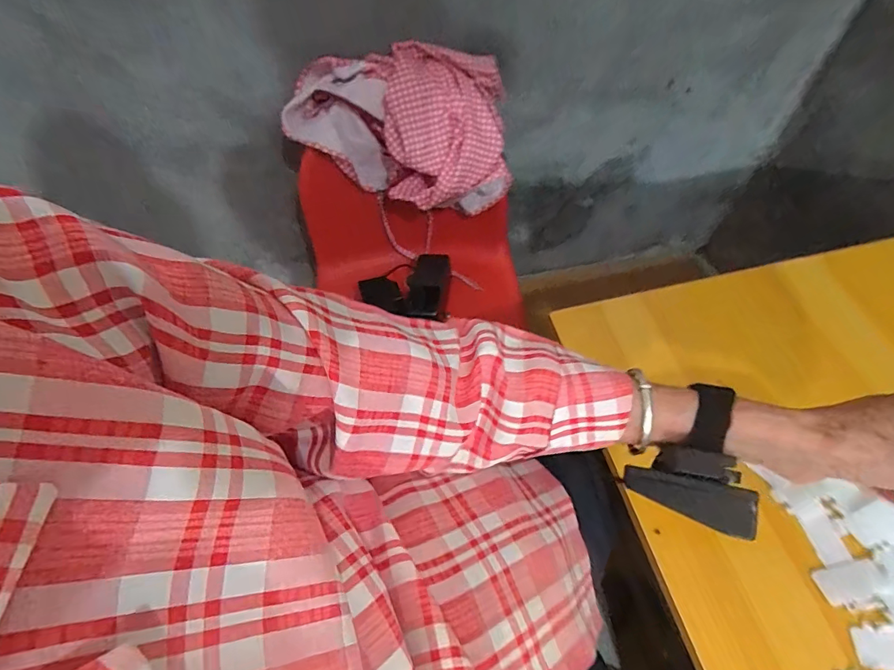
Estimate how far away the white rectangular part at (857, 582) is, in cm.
33.0
